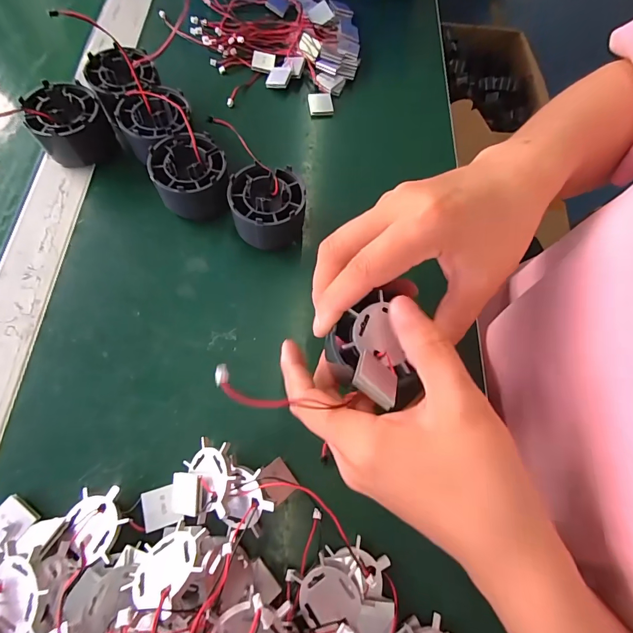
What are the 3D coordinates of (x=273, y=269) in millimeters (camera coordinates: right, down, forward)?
(-31, -34, 266)

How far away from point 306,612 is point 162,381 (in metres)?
0.152

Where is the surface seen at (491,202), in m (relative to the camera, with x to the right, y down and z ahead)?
(0.081, -0.053, 0.168)

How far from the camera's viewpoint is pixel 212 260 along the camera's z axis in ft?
0.873

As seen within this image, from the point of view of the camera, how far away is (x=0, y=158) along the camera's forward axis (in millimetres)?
288

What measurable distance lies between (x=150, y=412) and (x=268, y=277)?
4.64 inches

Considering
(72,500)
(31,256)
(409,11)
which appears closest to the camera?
(72,500)

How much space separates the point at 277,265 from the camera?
0.268 m

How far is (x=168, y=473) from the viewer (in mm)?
211

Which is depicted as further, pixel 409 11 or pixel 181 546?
pixel 409 11

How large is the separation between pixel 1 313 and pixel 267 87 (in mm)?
280

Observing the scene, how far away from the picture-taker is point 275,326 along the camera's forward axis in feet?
0.829

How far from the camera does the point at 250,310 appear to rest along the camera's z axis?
0.834 ft

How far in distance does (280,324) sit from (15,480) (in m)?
0.176

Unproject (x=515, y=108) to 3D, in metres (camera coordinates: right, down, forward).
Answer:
(0.541, -0.565, 0.985)

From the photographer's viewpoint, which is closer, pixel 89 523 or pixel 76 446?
pixel 89 523

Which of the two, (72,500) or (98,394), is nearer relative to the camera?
(72,500)

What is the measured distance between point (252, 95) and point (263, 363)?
0.819 ft

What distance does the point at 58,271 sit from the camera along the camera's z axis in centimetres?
25.5

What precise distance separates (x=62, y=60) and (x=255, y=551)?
1.013 metres

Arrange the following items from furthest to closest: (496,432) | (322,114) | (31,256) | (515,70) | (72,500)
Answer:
(515,70) → (322,114) → (31,256) → (72,500) → (496,432)

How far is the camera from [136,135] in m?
0.255

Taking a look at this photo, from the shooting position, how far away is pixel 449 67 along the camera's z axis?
3.309 feet
